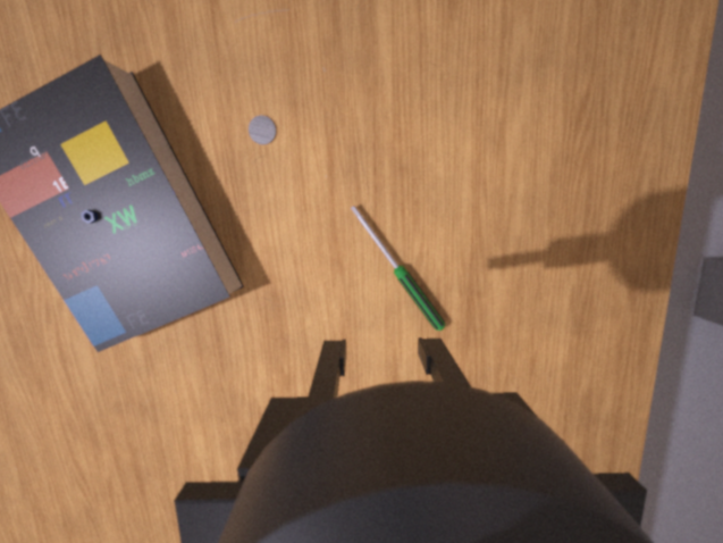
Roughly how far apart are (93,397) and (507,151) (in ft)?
1.62

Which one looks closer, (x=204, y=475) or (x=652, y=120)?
(x=652, y=120)

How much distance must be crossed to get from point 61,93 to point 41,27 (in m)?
0.08

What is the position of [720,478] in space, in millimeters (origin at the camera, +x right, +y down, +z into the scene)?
(1416, 816, 1238)

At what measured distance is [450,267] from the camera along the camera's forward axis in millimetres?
304

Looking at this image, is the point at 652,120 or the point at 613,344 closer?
the point at 652,120

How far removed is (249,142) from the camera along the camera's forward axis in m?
0.28

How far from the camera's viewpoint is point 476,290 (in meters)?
0.31

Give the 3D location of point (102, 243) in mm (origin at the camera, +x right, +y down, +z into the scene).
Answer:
(-224, -24, 274)

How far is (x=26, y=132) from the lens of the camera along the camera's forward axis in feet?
0.84

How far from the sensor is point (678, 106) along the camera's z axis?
0.877ft

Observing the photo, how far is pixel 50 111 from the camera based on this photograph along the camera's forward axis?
252mm

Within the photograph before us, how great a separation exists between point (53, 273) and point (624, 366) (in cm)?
55.2

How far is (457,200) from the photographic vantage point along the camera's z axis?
290mm

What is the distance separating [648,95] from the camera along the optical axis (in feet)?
0.87

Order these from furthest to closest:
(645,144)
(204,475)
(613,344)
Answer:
(204,475) → (613,344) → (645,144)

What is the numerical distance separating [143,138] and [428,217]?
0.813 ft
